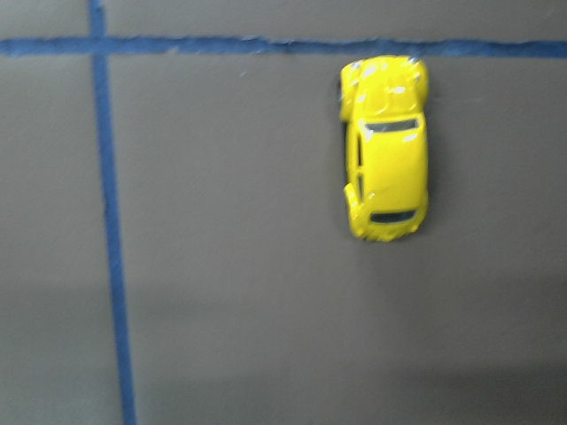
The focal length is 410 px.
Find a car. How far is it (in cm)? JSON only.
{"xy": [384, 88], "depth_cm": 22.5}
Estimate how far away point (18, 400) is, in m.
0.300
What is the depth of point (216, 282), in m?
0.277
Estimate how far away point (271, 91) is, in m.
0.250
